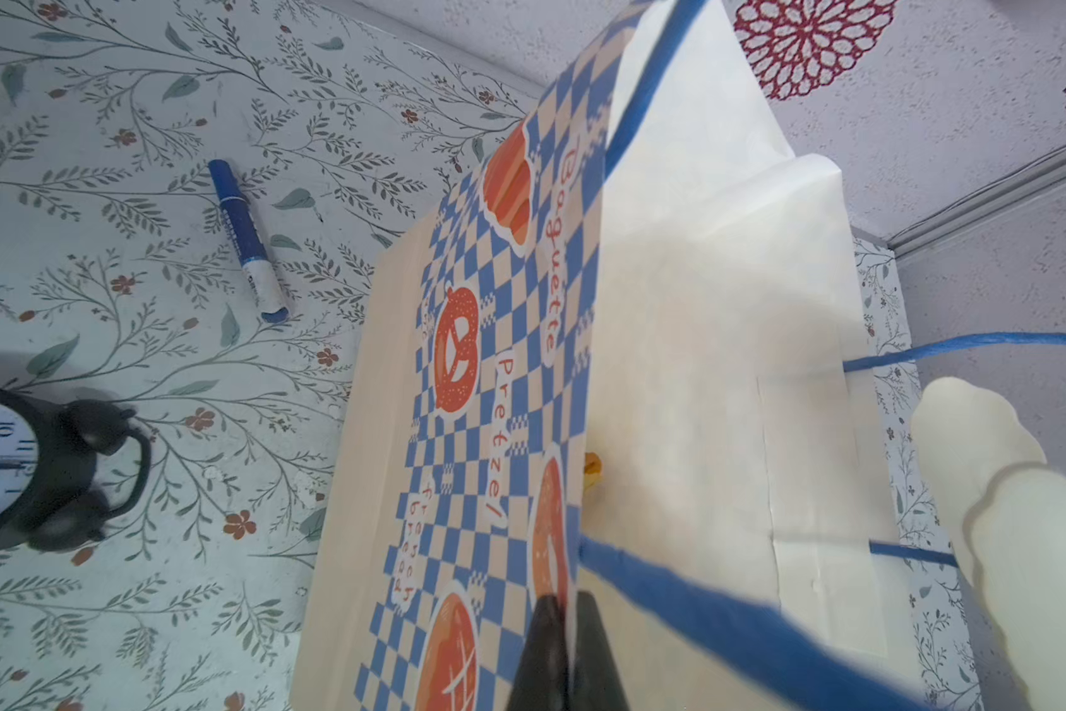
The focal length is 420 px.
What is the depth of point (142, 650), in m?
0.264
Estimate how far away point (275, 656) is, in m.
0.289
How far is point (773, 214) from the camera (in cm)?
26.3
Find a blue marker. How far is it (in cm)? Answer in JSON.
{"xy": [236, 219], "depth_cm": 32.9}
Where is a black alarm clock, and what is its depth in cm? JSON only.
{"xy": [68, 509], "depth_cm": 25.4}
